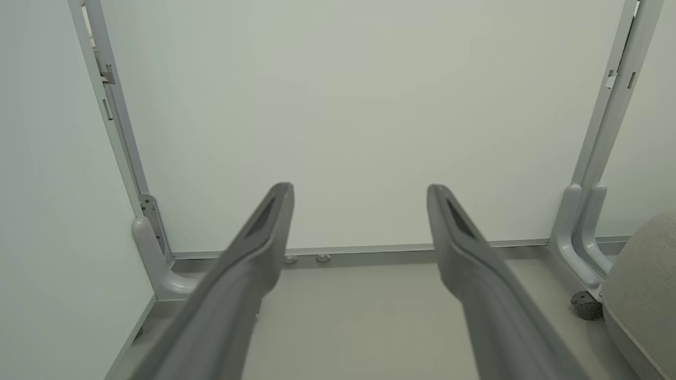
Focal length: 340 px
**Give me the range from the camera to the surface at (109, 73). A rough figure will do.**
0.57 meters

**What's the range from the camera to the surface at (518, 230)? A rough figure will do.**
0.80 meters

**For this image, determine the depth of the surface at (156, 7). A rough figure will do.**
0.54 meters

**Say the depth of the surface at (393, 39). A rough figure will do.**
0.58 meters

